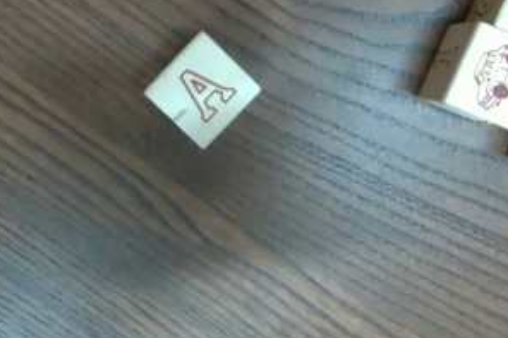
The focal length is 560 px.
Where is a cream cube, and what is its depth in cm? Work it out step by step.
Pixel: (201, 91)
Endpoints: (173, 119), (233, 60)
Apparent span = sqrt((233 - 173)^2 + (119 - 60)^2) = 84 px
True span: about 2.9 cm
Distance = focal length * true span / apparent span = 560 * 2.9 / 84 = 19.3 cm
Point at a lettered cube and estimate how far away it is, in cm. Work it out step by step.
Pixel: (484, 78)
Endpoints: (468, 115), (504, 31)
Apparent span = sqrt((504 - 468)^2 + (115 - 31)^2) = 91 px
True span: about 3.1 cm
Distance = focal length * true span / apparent span = 560 * 3.1 / 91 = 19.1 cm
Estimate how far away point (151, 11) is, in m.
0.217
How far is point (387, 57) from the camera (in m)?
0.221
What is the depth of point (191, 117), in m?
0.195
